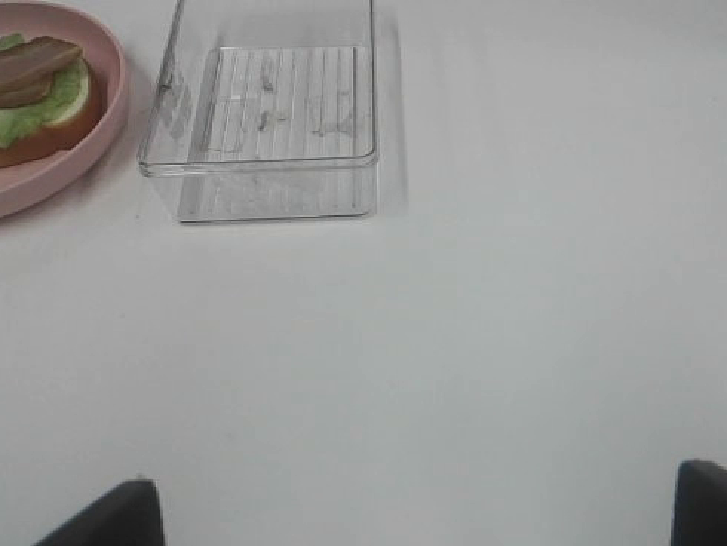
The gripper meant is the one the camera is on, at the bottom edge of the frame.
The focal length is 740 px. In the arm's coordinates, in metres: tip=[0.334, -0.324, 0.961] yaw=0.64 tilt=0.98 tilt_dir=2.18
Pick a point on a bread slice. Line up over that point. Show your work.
Bread slice: at (61, 134)
Spot straight below the gripper: below the picture
Gap right in the picture ≈ -0.201 m
Gap up in the picture ≈ 0.328 m
Picture right, in the arm's axes = (cos(yaw), sin(yaw)) = (cos(0.64), sin(0.64)) = (0.802, 0.597)
Picture up, in the arm's axes = (-sin(yaw), cos(yaw)) = (-0.597, 0.802)
Move = gap right × picture right + gap up × picture up = -0.201 × (0.802, 0.597) + 0.328 × (-0.597, 0.802) = (-0.357, 0.143) m
New position = tip + move = (0.334, -0.324) + (-0.357, 0.143) = (-0.023, -0.181) m
Distance to move = √((-0.357)² + 0.143²) = 0.385 m
Lined up before moving (within 0.02 m)? 0.385 ≥ 0.02, so no
